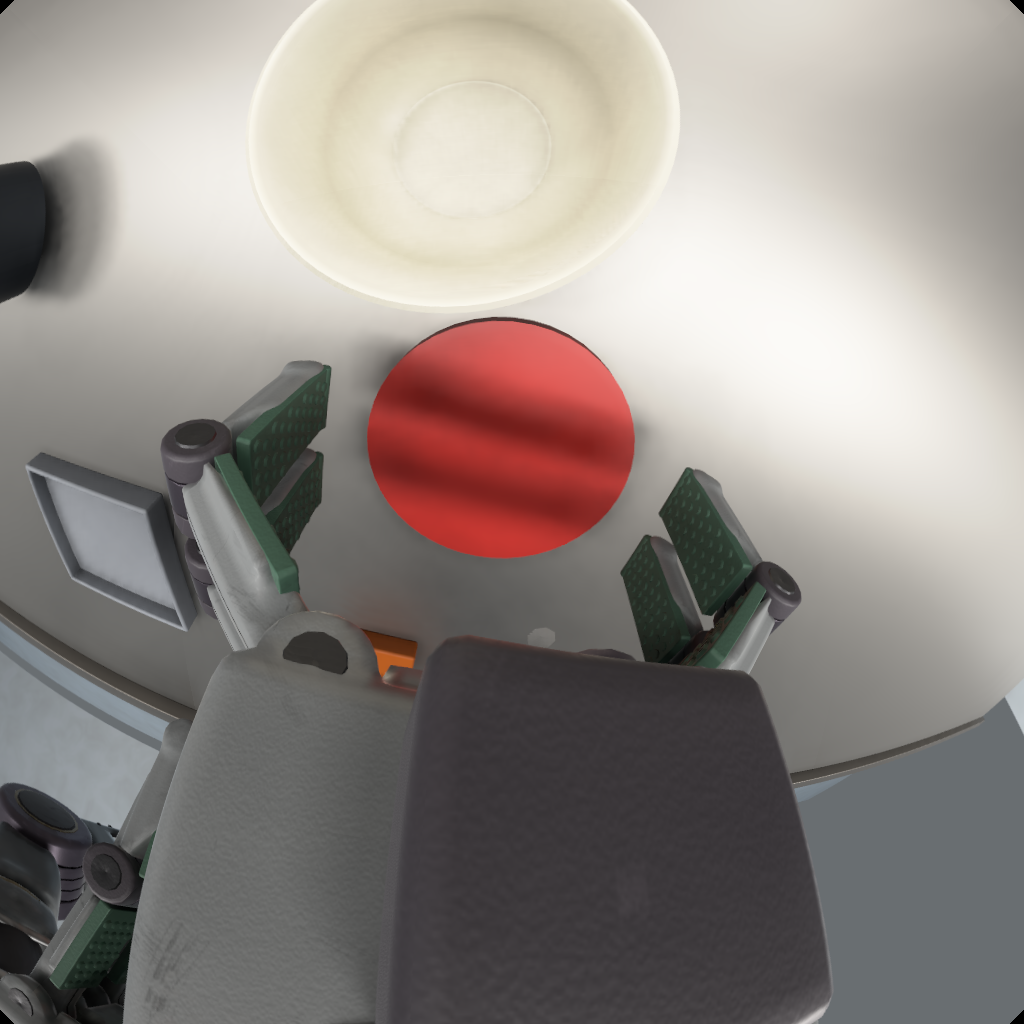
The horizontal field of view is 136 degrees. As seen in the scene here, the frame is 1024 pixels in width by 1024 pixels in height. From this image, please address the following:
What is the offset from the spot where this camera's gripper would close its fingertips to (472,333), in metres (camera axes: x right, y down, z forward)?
(-0.008, -0.050, -0.002)

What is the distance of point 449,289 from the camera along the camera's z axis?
0.295ft

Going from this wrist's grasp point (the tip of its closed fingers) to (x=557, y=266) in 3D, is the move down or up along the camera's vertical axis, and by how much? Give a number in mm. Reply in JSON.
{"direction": "up", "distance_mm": 45}

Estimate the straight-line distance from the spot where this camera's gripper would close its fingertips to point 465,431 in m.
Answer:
0.031

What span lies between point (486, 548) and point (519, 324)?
0.320 feet

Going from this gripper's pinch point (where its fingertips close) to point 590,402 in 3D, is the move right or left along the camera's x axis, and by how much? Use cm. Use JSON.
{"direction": "right", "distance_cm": 3.3}

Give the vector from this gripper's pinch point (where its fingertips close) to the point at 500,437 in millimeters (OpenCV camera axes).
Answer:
(1, -18, 22)

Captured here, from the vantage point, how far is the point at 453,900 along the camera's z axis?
0.015m

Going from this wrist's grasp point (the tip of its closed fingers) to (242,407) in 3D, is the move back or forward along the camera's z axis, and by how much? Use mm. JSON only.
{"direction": "back", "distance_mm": 53}

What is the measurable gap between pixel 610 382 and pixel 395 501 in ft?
0.321

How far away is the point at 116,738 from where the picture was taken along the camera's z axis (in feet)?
9.769

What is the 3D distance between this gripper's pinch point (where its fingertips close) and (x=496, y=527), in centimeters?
5.0

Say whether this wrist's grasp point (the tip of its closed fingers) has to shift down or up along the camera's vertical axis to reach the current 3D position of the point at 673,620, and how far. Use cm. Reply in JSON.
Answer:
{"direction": "down", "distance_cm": 4.2}

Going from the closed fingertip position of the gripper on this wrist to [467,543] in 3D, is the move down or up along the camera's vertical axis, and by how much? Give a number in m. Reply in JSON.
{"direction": "down", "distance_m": 0.023}

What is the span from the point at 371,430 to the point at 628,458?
99 millimetres

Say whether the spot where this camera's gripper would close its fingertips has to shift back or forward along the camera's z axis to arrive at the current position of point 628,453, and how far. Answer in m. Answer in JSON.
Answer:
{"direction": "forward", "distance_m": 0.025}

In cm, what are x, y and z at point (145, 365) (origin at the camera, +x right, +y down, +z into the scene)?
(-16.9, -6.7, 13.9)

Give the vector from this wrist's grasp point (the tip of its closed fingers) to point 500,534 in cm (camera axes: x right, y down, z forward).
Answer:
(0.0, 1.9, 4.9)

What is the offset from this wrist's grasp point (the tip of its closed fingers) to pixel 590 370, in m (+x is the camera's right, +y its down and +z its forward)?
(0.032, -0.039, 0.006)

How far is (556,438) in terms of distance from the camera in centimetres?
15.8
